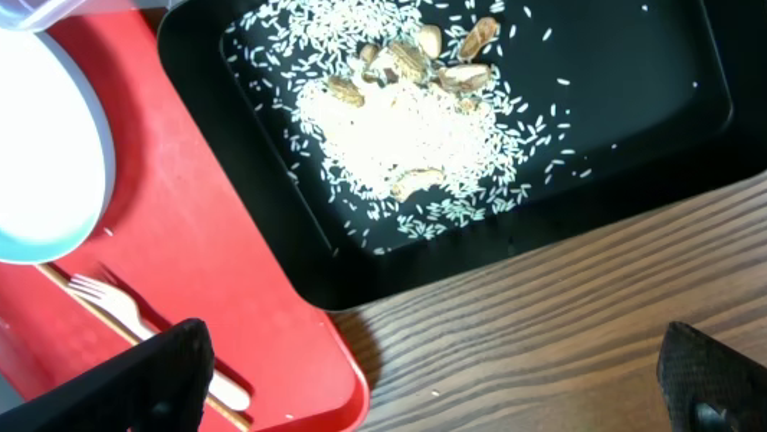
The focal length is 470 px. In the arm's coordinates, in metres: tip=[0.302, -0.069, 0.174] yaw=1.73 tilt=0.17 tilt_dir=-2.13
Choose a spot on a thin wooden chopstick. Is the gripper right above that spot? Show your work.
Thin wooden chopstick: pixel (51, 272)
Going straight down, the gripper lands at: (477, 135)
Gap right in the picture ≈ -0.309 m
Gap up in the picture ≈ -0.113 m
Picture right, in the arm's axes = (cos(yaw), sin(yaw)) = (cos(1.73), sin(1.73)) = (-0.159, 0.987)
Picture up, in the arm's axes = (-sin(yaw), cos(yaw)) = (-0.987, -0.159)
Move = gap right · picture right + gap up · picture up = -0.309 · (-0.159, 0.987) + (-0.113) · (-0.987, -0.159) = (0.161, -0.287) m
New position = tip + move = (0.302, -0.069) + (0.161, -0.287) = (0.463, -0.356) m
Length of the move = √(0.161² + (-0.287)²) = 0.329 m
Lined up (within 0.02 m)? 0.329 ≥ 0.02, so no
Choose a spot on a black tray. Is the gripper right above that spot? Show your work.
Black tray: pixel (679, 95)
Going straight down, the gripper lands at: (477, 135)
Gap right in the picture ≈ 0.104 m
Gap up in the picture ≈ 0.026 m
Picture right, in the arm's axes = (cos(yaw), sin(yaw)) = (cos(1.73), sin(1.73)) = (-0.159, 0.987)
Picture up, in the arm's axes = (-sin(yaw), cos(yaw)) = (-0.987, -0.159)
Move = gap right · picture right + gap up · picture up = 0.104 · (-0.159, 0.987) + 0.026 · (-0.987, -0.159) = (-0.042, 0.099) m
New position = tip + move = (0.302, -0.069) + (-0.042, 0.099) = (0.260, 0.030) m
Length of the move = √((-0.042)² + 0.099²) = 0.108 m
Lined up (within 0.02 m)? 0.108 ≥ 0.02, so no
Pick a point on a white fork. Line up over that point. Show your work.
White fork: pixel (98, 293)
Going straight down, the gripper lands at: (477, 135)
Gap right in the picture ≈ -0.277 m
Gap up in the picture ≈ -0.130 m
Picture right, in the arm's axes = (cos(yaw), sin(yaw)) = (cos(1.73), sin(1.73)) = (-0.159, 0.987)
Picture up, in the arm's axes = (-sin(yaw), cos(yaw)) = (-0.987, -0.159)
Move = gap right · picture right + gap up · picture up = -0.277 · (-0.159, 0.987) + (-0.130) · (-0.987, -0.159) = (0.172, -0.253) m
New position = tip + move = (0.302, -0.069) + (0.172, -0.253) = (0.474, -0.322) m
Length of the move = √(0.172² + (-0.253)²) = 0.306 m
Lined up already (within 0.02 m)? 0.306 ≥ 0.02, so no
